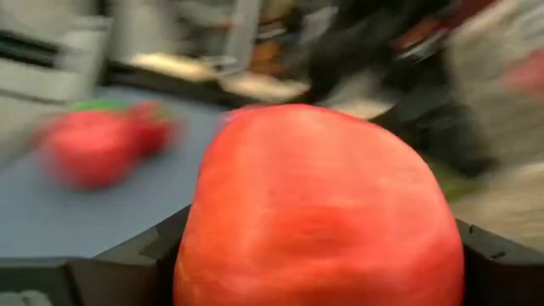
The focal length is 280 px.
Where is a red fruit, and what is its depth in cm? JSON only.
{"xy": [87, 139], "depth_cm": 26.3}
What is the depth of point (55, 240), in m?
0.243
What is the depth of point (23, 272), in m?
0.035
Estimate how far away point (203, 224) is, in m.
0.064
